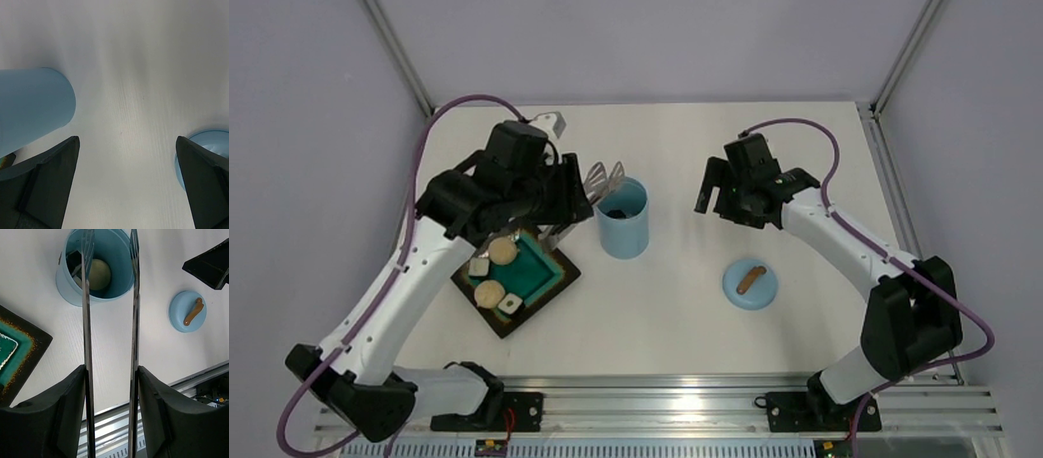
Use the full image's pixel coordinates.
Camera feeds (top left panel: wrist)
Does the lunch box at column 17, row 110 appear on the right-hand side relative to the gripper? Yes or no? No
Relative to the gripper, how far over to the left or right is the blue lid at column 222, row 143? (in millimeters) 119 right
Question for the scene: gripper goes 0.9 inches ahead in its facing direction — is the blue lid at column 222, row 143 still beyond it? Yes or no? Yes
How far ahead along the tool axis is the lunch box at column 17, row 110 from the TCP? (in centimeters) 5.5
